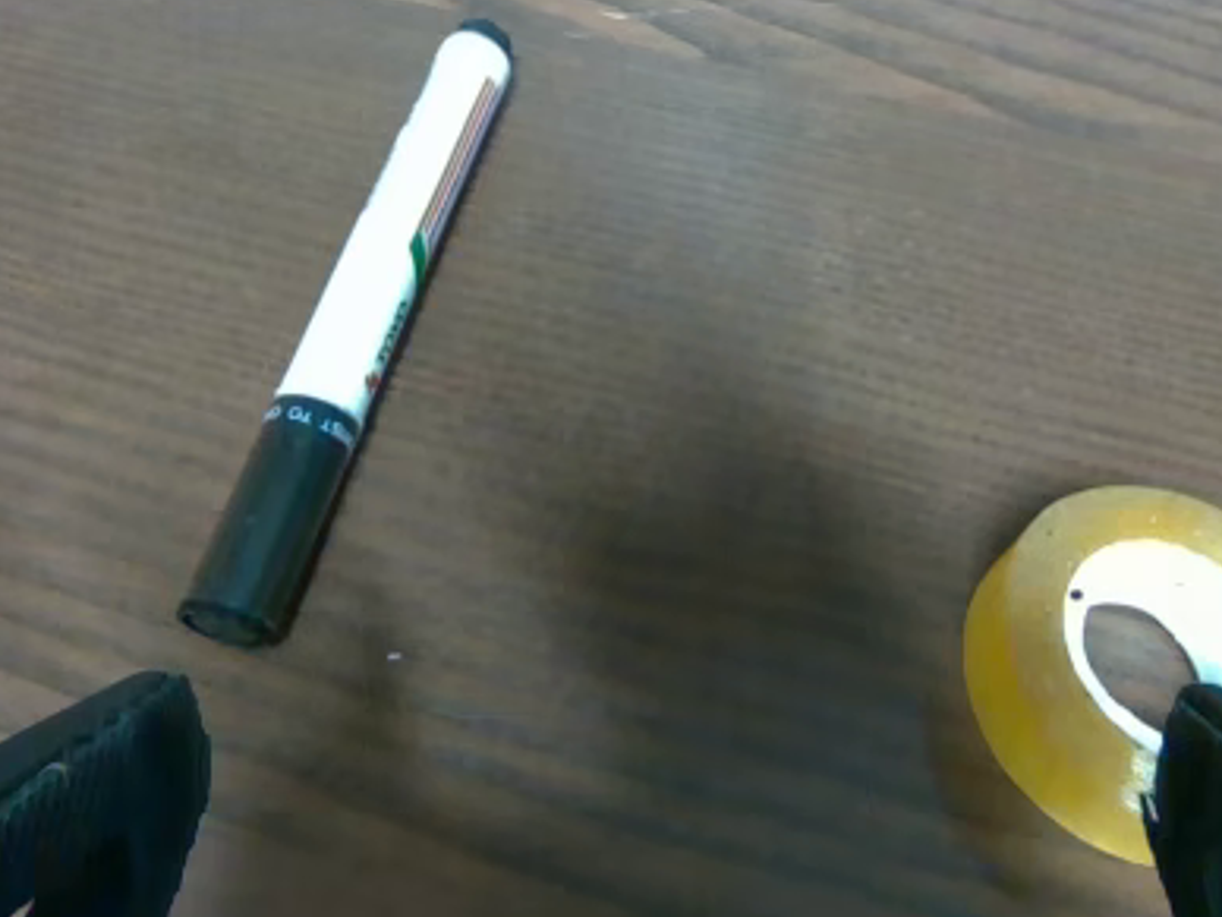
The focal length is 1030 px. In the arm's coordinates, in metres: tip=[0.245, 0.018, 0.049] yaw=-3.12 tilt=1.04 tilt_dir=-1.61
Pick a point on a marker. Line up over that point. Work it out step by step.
Marker: at (247, 587)
Where the gripper would land: (619, 848)
Offset right in the picture ≈ -0.059 m
Offset up in the picture ≈ 0.033 m
Picture right, in the arm's axes = (cos(yaw), sin(yaw)) = (cos(-3.12), sin(-3.12)) = (-1.000, -0.022)
Picture up, in the arm's axes = (-sin(yaw), cos(yaw)) = (0.022, -1.000)
Move = offset right · picture right + offset up · picture up = -0.059 · (-1.000, -0.022) + 0.033 · (0.022, -1.000) = (0.060, -0.032) m
Goal = tip + move = (0.245, 0.018) + (0.060, -0.032) = (0.305, -0.014) m
Distance to move = √(0.060² + (-0.032)²) = 0.068 m
Lined up before moving (within 0.02 m)? 0.068 ≥ 0.02, so no
